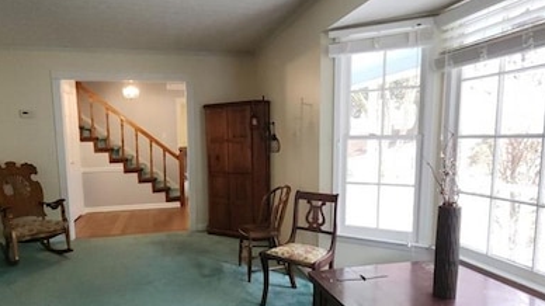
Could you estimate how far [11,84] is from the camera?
4059mm

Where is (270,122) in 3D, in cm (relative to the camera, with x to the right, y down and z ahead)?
(-5, -33, 424)

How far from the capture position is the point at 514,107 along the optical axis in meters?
2.30

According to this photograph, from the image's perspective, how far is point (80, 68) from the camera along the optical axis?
4325mm

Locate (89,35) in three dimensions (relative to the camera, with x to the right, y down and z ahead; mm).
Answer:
(-1945, -1223, 3793)

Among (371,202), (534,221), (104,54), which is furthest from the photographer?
(104,54)

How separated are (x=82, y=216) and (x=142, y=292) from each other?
3.62 m

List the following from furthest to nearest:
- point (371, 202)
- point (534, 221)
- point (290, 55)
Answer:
1. point (290, 55)
2. point (371, 202)
3. point (534, 221)

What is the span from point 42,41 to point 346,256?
12.8ft

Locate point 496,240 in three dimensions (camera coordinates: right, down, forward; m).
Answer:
(1.38, 0.56, 2.36)

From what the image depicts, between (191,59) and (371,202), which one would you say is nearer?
(371,202)

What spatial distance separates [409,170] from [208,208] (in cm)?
275

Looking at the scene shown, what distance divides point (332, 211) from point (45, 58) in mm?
3750

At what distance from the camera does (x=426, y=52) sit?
2.80 metres

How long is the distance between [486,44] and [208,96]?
3261 mm

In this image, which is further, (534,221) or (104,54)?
(104,54)

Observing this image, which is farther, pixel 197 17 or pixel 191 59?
pixel 191 59

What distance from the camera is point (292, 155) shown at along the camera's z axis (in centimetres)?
372

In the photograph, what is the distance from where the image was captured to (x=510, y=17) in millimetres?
2238

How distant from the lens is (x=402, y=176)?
9.66 feet

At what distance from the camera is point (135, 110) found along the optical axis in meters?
6.88

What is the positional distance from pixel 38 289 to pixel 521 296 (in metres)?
3.33

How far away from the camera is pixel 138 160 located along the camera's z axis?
662cm
